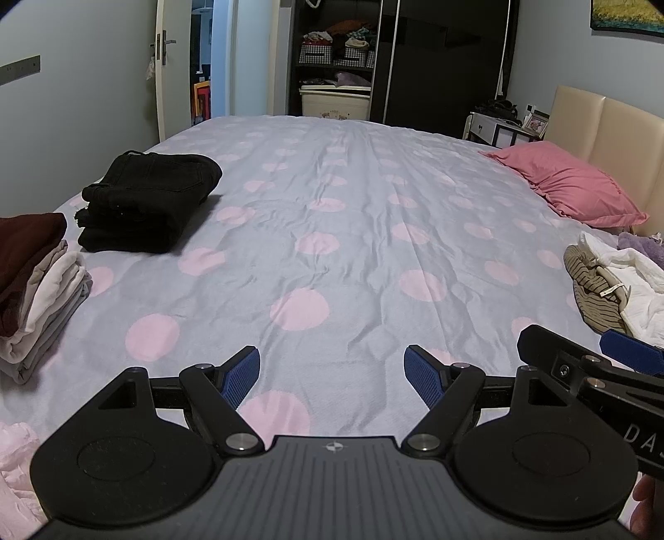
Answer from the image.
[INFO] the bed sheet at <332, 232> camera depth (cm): 53.4
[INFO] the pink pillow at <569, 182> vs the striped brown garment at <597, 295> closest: striped brown garment
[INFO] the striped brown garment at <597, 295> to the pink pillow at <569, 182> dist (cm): 62.6
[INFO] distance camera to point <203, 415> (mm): 67
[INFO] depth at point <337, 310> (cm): 38.7
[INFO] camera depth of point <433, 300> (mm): 420
